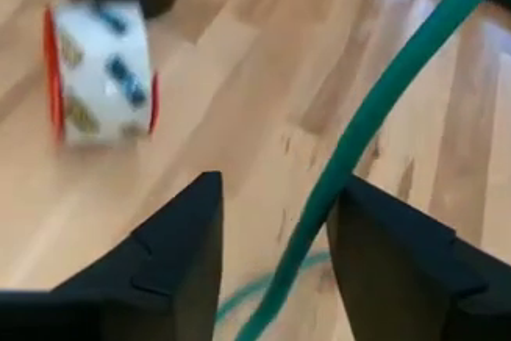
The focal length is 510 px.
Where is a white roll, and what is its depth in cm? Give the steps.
Location: (99, 72)
Edges: (95, 2), (106, 142)
Span in pixels = sqrt((106 - 95)^2 + (142 - 2)^2) = 140 px
Physical span ≈ 8.3 cm
Depth = focal length * physical span / span in pixels = 510 * 8.3 / 140 = 30.2 cm
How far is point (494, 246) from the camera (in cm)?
37.7
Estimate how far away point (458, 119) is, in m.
0.451
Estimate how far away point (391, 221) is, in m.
0.077
